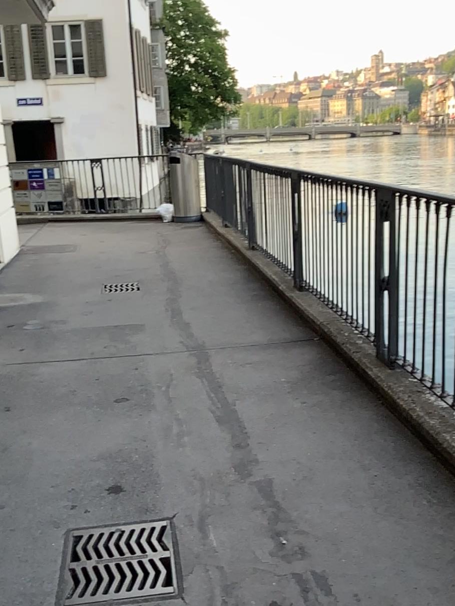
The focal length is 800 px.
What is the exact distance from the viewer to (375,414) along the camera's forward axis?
4187mm

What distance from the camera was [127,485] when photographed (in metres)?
3.43

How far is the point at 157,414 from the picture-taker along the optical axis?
424 cm

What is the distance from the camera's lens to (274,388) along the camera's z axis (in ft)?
15.1

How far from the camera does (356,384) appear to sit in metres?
4.70

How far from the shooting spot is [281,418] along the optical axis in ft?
13.5

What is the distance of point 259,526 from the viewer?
3012mm

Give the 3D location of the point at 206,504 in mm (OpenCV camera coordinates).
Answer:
(-85, 824, 3223)

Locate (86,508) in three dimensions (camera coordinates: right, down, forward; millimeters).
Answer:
(-578, 842, 3240)

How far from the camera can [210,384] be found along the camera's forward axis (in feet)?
15.4

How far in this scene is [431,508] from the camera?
3088 mm
